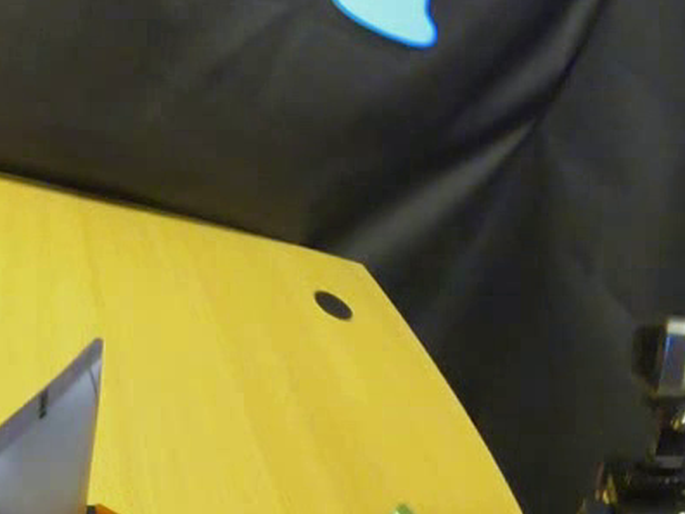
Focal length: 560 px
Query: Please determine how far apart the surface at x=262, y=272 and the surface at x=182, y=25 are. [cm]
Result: I'd say 33.0cm.
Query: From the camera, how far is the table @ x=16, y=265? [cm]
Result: Estimated at 41.3cm.
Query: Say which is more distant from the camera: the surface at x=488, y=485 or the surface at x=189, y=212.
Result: The surface at x=189, y=212 is further.
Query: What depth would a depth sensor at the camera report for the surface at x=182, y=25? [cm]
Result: Depth: 51.3cm.
